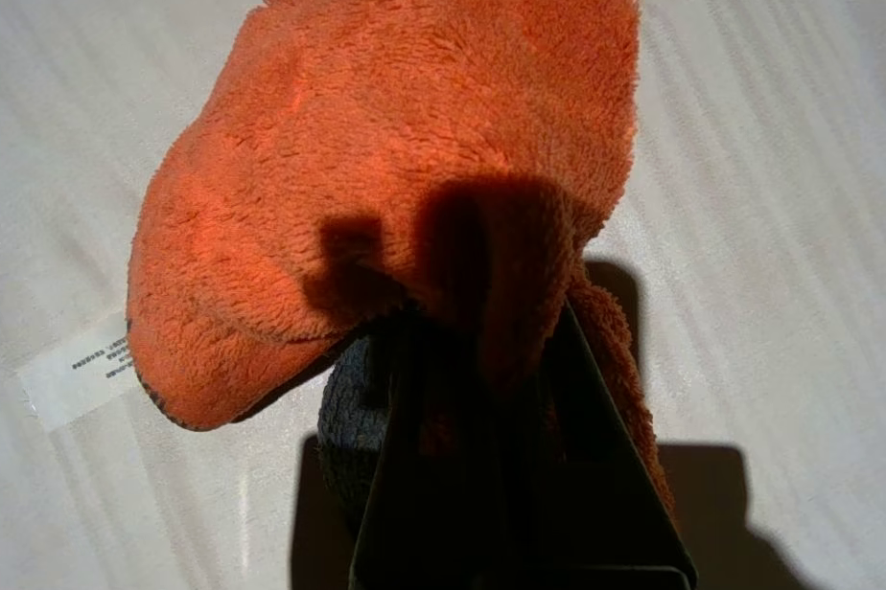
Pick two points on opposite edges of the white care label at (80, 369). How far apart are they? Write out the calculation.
Actual span ≈ 2.2 cm
Edge pixels: (65, 340), (100, 407)
Span in pixels = √((100 − 65)² + (407 − 340)²) = 76 px
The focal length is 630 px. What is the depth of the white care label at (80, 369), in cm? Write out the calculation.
Depth = focal length × actual span / span in pixels = 630 × 2.2 / 76 = 18.2 cm
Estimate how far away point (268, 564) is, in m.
0.170
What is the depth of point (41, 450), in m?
0.174
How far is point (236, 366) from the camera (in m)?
0.118
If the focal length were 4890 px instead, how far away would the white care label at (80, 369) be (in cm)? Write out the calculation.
Depth = focal length × actual span / span in pixels = 4890 × 2.2 / 76 = 141.6 cm
